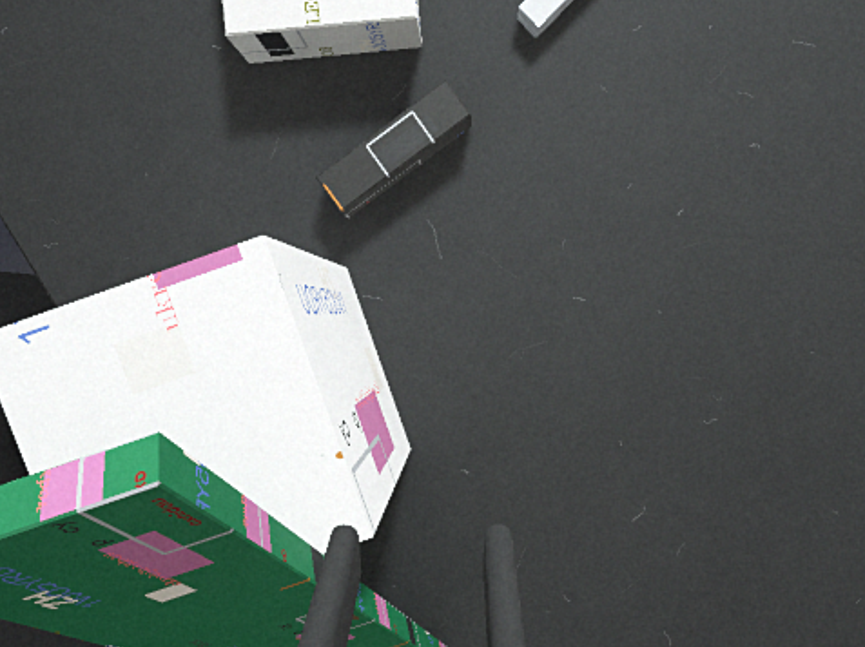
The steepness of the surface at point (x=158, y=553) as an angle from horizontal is 52°.
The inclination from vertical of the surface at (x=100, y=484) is 52°.
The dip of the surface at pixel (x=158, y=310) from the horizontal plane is 0°.
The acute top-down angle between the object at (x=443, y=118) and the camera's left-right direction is 36°.
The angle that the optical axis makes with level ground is 87°.
